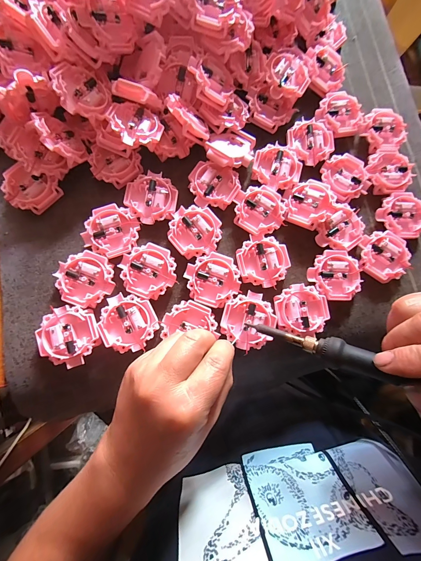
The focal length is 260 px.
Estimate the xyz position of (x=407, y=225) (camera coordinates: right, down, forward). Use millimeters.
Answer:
(220, -62, 286)

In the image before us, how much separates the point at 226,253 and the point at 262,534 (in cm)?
23.4

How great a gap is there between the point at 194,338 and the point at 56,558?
20.1 centimetres

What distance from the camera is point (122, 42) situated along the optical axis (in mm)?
252

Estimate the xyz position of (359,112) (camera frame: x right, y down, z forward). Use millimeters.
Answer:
(175, -198, 301)

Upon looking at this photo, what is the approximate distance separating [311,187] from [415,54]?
1.518m

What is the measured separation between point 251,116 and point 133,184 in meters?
0.154

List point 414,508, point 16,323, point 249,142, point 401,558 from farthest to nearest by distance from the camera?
point 249,142 > point 16,323 > point 414,508 > point 401,558

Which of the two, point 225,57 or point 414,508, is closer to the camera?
point 414,508

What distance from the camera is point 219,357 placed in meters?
0.190

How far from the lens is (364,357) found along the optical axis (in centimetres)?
17.7

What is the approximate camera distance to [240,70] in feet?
0.915

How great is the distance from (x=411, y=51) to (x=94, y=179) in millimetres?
1686

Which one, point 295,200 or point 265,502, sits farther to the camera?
point 295,200

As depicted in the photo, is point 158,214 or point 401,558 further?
point 158,214

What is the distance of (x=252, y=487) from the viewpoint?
0.230 metres

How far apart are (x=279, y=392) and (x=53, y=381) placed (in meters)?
0.259

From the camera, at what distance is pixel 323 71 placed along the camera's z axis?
302mm

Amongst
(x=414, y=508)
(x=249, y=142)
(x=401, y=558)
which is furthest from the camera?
(x=249, y=142)

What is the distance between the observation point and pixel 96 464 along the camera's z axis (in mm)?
196

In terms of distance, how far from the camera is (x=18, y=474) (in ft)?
2.161

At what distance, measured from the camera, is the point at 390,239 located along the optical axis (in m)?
0.272

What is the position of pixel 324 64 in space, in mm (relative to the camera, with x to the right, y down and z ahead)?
(133, -253, 300)
